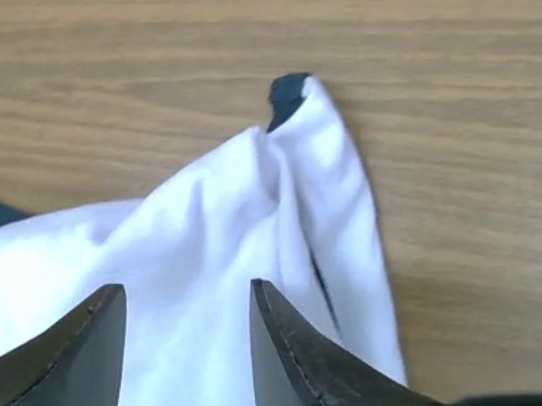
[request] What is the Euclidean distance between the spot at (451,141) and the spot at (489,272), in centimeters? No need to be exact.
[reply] About 5 centimeters
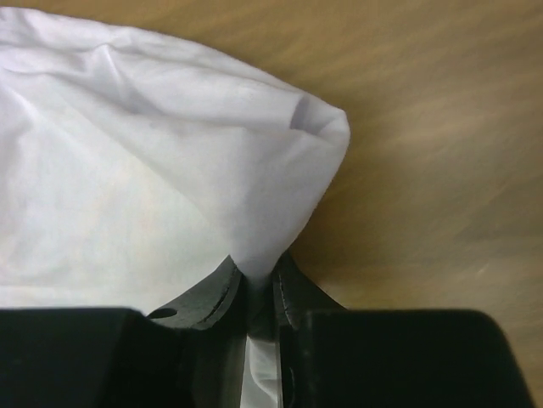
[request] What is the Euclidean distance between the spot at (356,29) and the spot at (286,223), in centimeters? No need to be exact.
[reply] About 9 centimeters
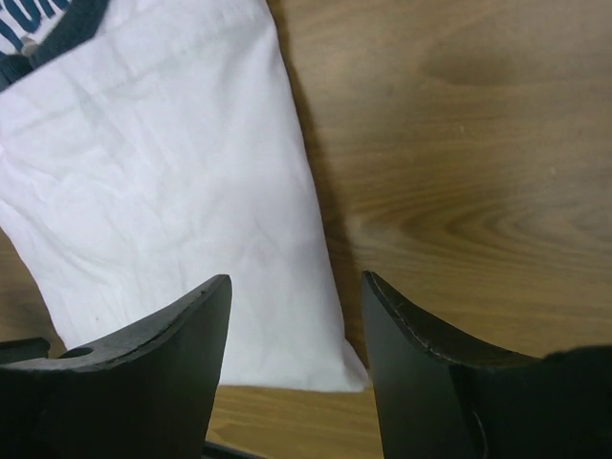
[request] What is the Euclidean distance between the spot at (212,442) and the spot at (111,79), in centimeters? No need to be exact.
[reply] About 28 centimeters
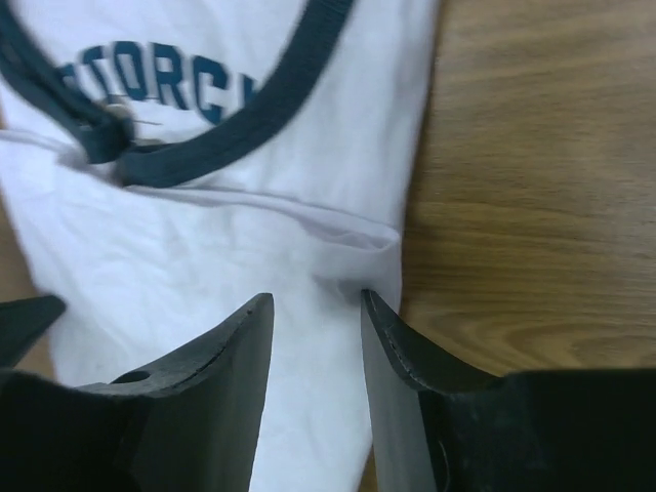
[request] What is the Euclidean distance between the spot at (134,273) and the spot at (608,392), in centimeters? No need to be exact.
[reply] About 23 centimeters
